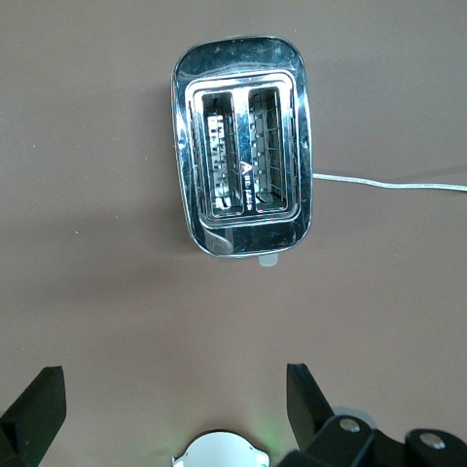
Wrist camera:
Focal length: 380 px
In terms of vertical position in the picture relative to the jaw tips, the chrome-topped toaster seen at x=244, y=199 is further up.
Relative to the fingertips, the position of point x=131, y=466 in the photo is lower.
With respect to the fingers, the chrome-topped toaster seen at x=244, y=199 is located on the right.
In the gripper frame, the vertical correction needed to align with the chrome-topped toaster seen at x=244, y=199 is 0.068 metres up.
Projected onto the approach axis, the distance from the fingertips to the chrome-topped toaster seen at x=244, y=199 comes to 0.288 metres.
